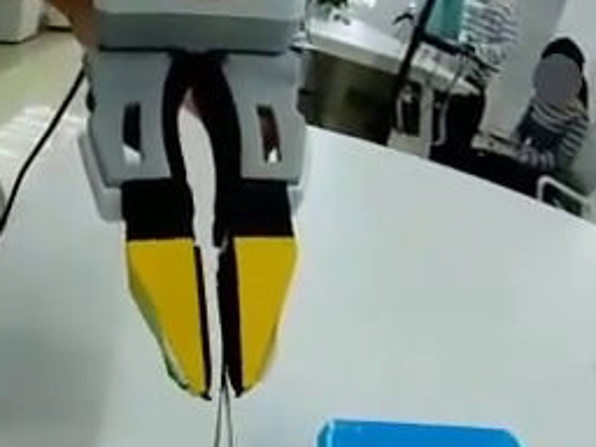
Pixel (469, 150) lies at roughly 2241 millimetres from the camera.
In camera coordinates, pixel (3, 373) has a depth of 227 millimetres.
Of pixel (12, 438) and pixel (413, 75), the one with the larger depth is pixel (413, 75).
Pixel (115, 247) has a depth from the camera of 356 millimetres.
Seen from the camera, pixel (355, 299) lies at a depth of 397 millimetres.
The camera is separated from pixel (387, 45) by 2501 millimetres.
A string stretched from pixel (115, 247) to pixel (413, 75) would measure 2061 millimetres.
